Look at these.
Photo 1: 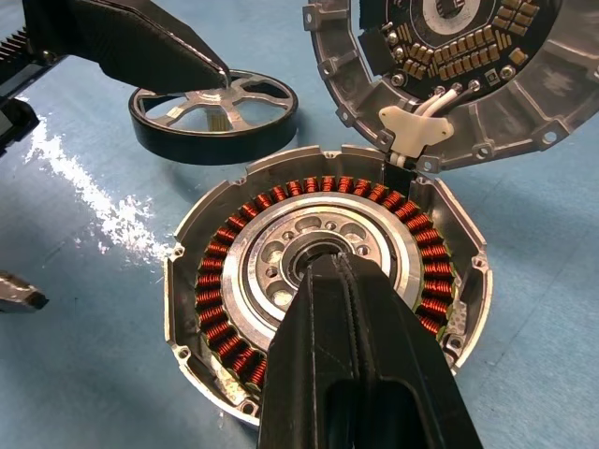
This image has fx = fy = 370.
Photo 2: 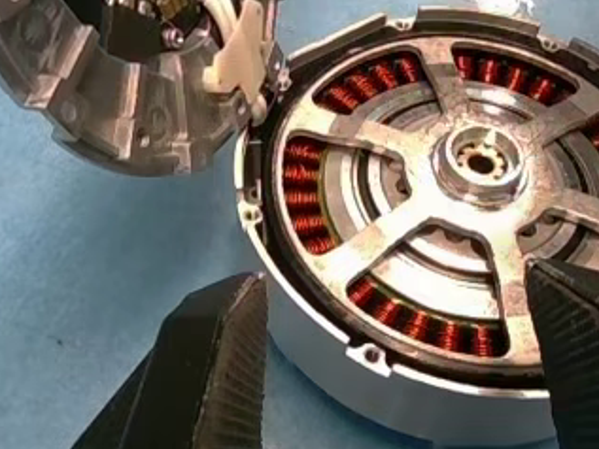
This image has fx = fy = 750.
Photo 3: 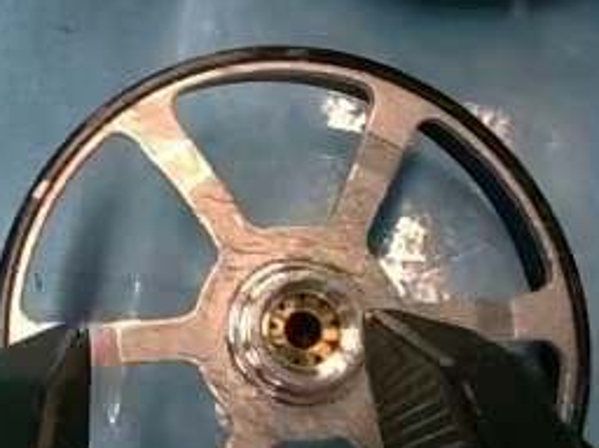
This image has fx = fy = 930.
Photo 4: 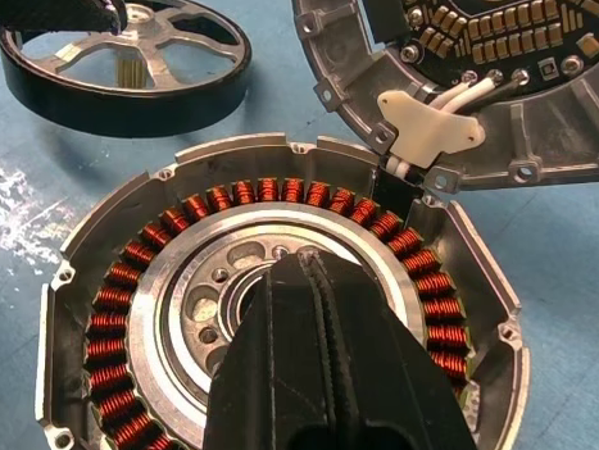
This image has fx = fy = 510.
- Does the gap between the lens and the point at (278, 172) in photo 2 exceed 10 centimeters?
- yes
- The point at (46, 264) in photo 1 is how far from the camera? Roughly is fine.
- 18 centimeters
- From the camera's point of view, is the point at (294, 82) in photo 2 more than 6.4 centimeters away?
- yes
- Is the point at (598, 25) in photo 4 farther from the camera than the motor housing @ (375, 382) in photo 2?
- no
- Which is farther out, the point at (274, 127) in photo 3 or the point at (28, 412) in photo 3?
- the point at (274, 127) in photo 3
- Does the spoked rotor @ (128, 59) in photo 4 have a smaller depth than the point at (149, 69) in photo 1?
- no
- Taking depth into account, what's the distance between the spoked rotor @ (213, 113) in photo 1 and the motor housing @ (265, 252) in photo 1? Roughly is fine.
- 10 centimeters
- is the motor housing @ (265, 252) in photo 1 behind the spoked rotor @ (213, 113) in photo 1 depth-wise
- no
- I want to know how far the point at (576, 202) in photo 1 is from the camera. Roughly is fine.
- 15 centimeters
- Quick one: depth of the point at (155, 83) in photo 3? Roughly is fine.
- 15 centimeters
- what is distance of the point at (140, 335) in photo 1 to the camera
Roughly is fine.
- 14 centimeters
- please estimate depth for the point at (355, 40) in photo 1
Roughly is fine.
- 12 centimeters
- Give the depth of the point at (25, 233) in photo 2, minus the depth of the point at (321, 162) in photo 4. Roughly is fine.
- 3 centimeters
